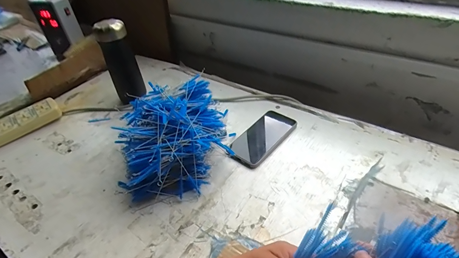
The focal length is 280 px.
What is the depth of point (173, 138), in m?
0.50
